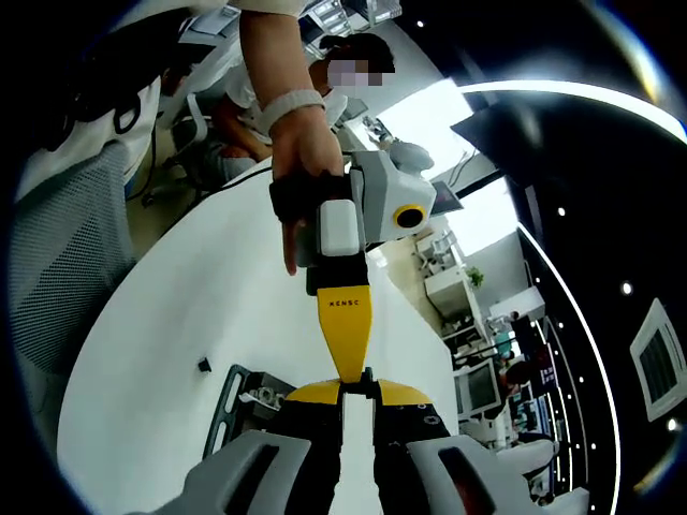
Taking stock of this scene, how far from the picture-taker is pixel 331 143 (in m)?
0.164

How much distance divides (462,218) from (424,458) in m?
5.145

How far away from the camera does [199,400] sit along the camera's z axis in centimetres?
19.2

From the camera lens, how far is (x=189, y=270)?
0.256 metres

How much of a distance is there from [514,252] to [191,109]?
6.070 meters

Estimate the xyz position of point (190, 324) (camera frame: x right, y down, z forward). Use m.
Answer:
(-0.207, 0.068, 0.229)

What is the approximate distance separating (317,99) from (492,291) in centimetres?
613.5

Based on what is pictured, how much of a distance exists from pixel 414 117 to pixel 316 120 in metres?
4.266

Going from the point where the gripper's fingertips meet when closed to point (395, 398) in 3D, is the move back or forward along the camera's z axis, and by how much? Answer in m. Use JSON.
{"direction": "back", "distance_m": 0.041}

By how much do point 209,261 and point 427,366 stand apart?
0.785 metres

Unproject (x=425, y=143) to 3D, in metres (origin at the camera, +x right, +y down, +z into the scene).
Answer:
(1.352, -2.402, 3.611)

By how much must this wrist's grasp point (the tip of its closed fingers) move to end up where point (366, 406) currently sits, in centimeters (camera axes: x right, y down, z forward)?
(2.4, 22.5, 29.7)

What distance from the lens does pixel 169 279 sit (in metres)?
0.225

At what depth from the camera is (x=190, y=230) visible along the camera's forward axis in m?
0.276

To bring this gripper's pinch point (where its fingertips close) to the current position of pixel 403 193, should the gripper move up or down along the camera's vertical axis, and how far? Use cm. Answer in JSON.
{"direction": "up", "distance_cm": 12.1}

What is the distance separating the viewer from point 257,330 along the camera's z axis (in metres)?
0.313

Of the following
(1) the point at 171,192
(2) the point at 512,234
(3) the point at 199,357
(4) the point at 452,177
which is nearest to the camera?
(3) the point at 199,357

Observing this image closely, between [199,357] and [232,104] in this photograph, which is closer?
[199,357]

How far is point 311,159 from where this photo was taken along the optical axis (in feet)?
0.523

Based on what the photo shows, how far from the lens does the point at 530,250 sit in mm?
4236

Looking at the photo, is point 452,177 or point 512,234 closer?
point 452,177

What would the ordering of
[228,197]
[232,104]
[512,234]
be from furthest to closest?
[512,234]
[232,104]
[228,197]

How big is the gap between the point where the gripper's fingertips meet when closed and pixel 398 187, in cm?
13.1

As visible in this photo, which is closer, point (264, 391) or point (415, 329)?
point (264, 391)

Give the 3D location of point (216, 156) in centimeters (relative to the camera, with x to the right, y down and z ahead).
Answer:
(-49.9, -42.0, 63.8)

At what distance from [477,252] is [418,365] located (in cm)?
491.8

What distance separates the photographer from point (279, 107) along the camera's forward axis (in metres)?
0.167
